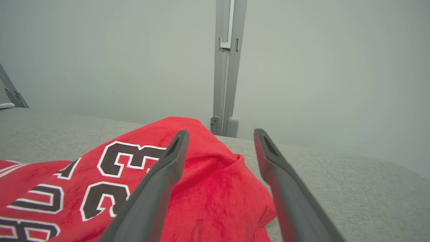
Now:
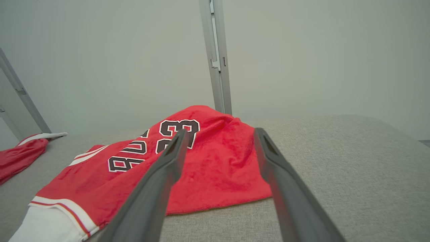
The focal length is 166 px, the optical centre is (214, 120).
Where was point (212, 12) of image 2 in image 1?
out of view
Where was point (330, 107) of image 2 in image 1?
[353, 132]
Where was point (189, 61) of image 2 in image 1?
[190, 35]
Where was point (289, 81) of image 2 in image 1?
[315, 90]
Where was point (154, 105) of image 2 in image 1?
[137, 83]
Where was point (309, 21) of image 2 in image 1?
[370, 14]
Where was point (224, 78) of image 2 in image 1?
[232, 68]
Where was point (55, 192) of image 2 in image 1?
out of view
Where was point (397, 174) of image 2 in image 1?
out of view
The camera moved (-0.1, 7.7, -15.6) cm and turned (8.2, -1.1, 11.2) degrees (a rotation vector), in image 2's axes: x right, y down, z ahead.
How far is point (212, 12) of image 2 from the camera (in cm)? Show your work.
Match in image 1: out of view, so can't triangulate
Estimated depth ≈ 58.8 cm
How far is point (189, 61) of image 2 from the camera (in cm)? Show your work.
Match in image 1: (190, 35)
Lens distortion: small
With the camera's turn undone = (190, 35) rotated by (-8.2, 1.1, -11.2) degrees = (182, 69)
Parallax in y = 69 - 61 = 8 px, too small to triangulate
Estimated depth ≈ 66.2 cm
